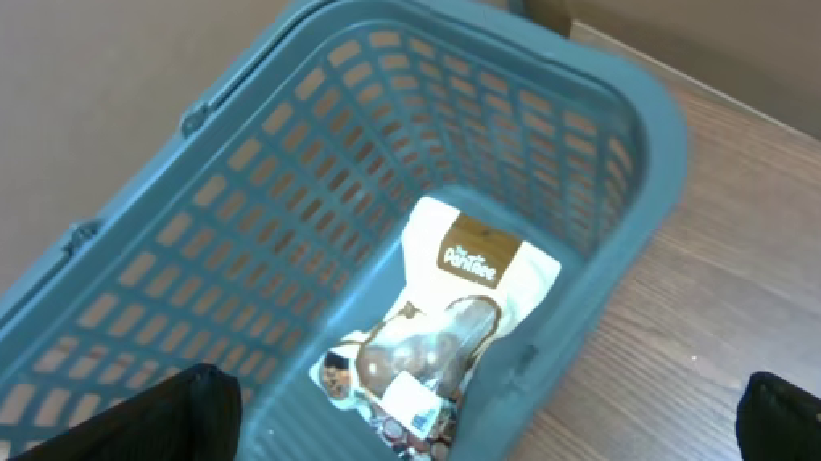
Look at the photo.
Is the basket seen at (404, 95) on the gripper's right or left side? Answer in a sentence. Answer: The answer is left.
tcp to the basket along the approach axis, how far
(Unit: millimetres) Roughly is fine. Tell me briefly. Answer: Roughly 376 mm.
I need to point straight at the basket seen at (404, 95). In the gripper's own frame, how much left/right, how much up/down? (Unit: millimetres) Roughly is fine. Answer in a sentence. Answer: Go 68 mm left and 37 mm down.
